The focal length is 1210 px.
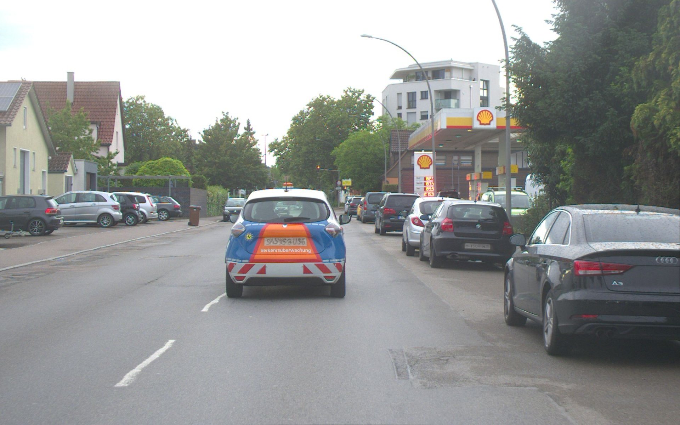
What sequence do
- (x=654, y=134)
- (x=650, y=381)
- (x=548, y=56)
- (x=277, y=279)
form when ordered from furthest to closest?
(x=548, y=56)
(x=654, y=134)
(x=277, y=279)
(x=650, y=381)

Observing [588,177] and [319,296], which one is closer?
[319,296]

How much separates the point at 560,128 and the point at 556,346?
588 inches

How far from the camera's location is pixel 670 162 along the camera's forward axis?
21921mm

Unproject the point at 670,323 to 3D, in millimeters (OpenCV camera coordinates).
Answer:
(2838, 979, 10348)

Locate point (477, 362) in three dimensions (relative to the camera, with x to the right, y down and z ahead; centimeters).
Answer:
(126, 138, 1093)

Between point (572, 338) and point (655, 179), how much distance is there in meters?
11.8

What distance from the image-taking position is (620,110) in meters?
23.7

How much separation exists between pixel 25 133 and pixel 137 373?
45833mm

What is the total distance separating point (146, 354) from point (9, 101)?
44.5m

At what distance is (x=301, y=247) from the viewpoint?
16.4 m

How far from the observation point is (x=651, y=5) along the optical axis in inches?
975

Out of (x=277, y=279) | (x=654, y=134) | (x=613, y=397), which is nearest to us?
(x=613, y=397)

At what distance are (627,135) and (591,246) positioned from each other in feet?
43.7

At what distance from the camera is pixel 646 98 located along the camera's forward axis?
76.5ft

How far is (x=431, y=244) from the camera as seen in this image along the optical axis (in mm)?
27575

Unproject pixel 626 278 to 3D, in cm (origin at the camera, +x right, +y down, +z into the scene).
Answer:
(250, 60, 1050)

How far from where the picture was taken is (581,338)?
1092 cm

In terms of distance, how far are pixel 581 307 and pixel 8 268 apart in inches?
666

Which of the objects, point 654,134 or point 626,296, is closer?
point 626,296

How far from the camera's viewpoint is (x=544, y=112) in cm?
2514

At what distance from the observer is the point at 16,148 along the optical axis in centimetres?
5260

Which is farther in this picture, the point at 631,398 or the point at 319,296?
the point at 319,296
